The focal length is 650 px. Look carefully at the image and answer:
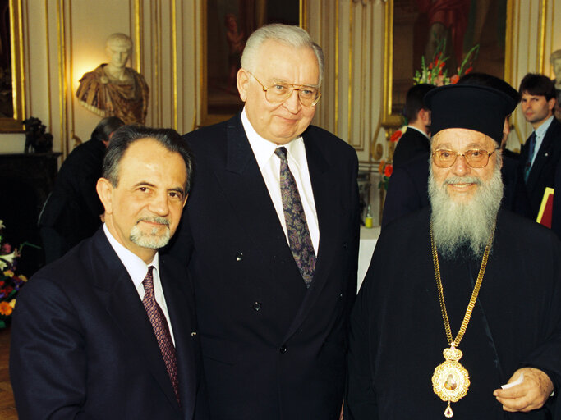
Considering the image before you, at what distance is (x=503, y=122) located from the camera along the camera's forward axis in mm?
2388

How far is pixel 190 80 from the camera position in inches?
389

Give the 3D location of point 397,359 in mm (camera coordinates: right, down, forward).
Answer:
(401, 511, 2212)

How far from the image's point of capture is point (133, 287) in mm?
1905

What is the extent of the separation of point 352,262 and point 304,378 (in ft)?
1.63

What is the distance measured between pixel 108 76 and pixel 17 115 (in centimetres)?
124

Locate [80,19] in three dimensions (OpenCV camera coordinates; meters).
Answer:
(-2.69, -2.57, 8.75)

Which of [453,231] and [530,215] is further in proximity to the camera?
[530,215]

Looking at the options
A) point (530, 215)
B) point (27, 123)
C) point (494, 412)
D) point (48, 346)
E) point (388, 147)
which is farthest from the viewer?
point (388, 147)

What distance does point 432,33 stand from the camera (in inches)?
383

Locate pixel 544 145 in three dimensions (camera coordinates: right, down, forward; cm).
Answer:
(221, -54, 545)

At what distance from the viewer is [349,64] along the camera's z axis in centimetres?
1073

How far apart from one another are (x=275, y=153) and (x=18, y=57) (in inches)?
269

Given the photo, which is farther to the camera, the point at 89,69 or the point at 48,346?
the point at 89,69

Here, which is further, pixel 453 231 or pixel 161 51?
pixel 161 51

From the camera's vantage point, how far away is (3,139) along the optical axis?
8114 millimetres

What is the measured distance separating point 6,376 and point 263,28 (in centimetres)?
407

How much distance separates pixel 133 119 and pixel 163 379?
7.01 meters

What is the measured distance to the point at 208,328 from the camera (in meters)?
2.28

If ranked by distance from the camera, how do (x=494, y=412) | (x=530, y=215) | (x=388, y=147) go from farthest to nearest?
1. (x=388, y=147)
2. (x=530, y=215)
3. (x=494, y=412)

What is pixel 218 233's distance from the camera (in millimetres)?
2291

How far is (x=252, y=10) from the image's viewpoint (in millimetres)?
10274

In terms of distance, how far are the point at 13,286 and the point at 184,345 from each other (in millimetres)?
5512
